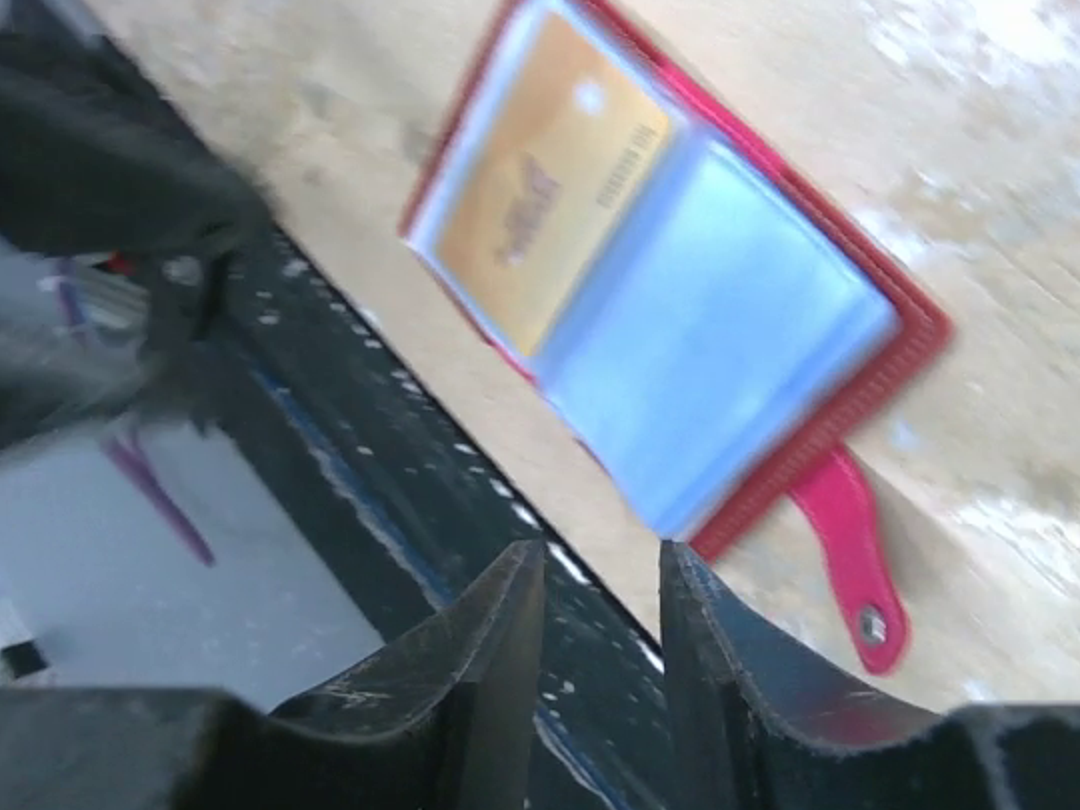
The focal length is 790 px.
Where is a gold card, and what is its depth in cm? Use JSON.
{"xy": [577, 137], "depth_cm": 21.8}
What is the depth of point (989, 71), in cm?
16.5
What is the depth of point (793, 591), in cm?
22.6
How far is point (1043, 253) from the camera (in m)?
0.168
